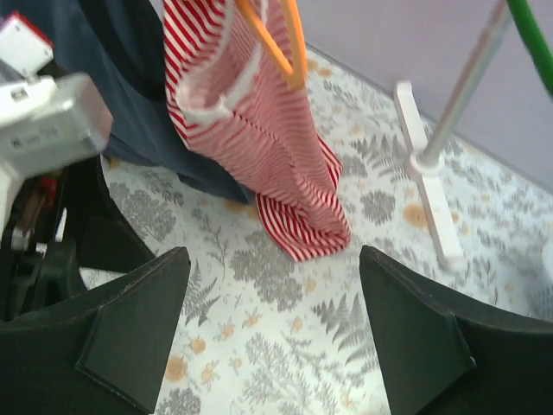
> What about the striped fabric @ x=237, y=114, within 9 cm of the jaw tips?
No.
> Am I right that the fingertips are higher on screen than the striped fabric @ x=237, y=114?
No.
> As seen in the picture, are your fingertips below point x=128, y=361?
No.
